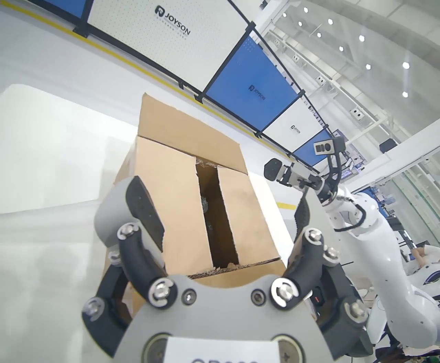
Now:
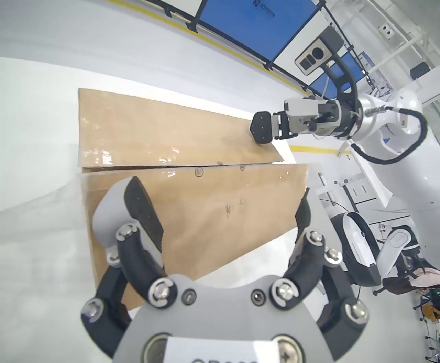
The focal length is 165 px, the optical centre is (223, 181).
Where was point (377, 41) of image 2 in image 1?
[349, 121]
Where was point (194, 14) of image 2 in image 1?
[201, 90]
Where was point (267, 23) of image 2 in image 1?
[258, 103]
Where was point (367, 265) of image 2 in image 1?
hidden
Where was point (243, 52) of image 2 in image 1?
[238, 122]
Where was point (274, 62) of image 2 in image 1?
[263, 132]
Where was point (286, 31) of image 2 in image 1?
[273, 110]
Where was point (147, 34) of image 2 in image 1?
[162, 99]
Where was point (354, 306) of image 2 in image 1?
on the gripper
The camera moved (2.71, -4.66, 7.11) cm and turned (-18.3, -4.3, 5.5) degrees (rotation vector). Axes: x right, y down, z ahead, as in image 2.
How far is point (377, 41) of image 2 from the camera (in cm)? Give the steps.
Match in image 1: (349, 121)
Lens distortion: too large to triangulate
Depth by eye ≈ 424.4 cm
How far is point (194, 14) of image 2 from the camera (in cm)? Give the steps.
Match in image 1: (201, 90)
Lens distortion: too large to triangulate
Depth by eye ≈ 179.2 cm
